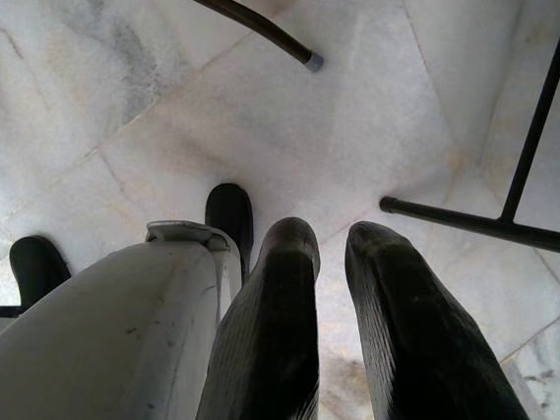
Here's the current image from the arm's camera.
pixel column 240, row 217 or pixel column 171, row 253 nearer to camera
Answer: Pixel column 171, row 253
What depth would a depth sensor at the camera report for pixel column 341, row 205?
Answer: Approx. 24.6 inches
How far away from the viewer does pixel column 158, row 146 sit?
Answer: Approx. 24.4 inches
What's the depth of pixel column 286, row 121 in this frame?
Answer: Approx. 24.3 inches
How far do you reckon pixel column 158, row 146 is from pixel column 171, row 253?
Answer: Approx. 17.1 inches
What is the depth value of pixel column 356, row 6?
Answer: Approx. 24.0 inches
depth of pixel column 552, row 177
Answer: Approx. 24.6 inches
